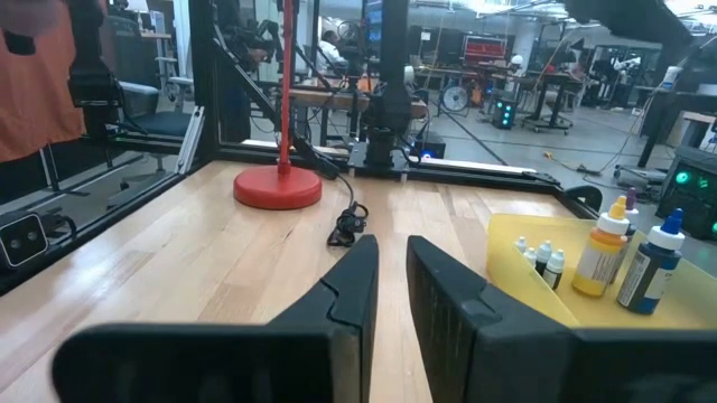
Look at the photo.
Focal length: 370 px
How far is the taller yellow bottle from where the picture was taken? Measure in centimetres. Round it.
It's about 40 centimeters away.

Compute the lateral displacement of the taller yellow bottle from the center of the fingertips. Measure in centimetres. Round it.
About 26 centimeters right, I think.

